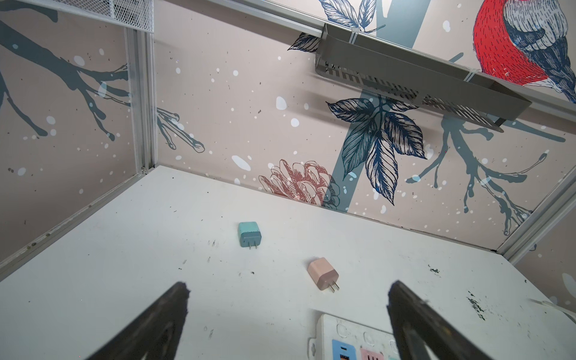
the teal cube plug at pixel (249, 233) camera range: 0.417 m
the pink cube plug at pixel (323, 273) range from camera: 0.380 m
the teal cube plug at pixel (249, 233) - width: 0.046 m
